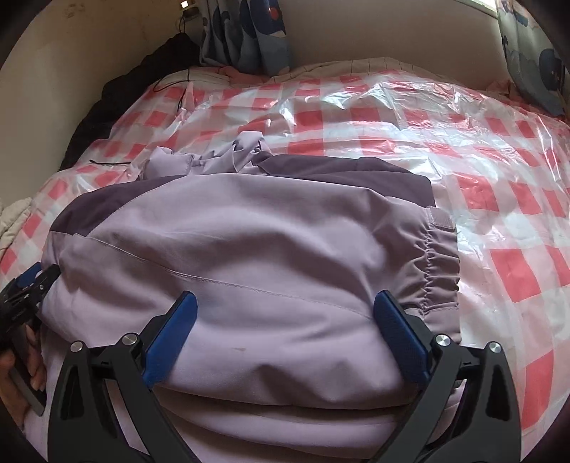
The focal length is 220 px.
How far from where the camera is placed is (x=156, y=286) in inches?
4.32

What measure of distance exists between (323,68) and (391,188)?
0.620 meters

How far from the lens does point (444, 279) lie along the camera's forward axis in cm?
9.7

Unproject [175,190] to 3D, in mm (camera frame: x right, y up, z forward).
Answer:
(-76, 32, 140)

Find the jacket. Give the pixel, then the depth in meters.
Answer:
[249,232], 0.117 meters

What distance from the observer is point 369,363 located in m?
0.081

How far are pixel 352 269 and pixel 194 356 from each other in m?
0.090

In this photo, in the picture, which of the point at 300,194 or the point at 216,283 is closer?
the point at 216,283

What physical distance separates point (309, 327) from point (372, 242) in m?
0.059

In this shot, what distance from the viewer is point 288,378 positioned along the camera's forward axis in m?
0.082

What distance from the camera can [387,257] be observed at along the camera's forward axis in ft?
0.376

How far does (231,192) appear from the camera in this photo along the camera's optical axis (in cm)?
14.0

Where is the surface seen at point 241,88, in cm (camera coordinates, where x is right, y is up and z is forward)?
(-13.2, 45.8, 56.4)

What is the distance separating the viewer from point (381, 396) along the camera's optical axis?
0.231ft

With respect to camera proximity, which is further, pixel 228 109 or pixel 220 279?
pixel 228 109

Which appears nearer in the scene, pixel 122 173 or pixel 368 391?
pixel 368 391

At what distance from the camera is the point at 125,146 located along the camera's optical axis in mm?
449

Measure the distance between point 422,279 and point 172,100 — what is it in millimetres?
683
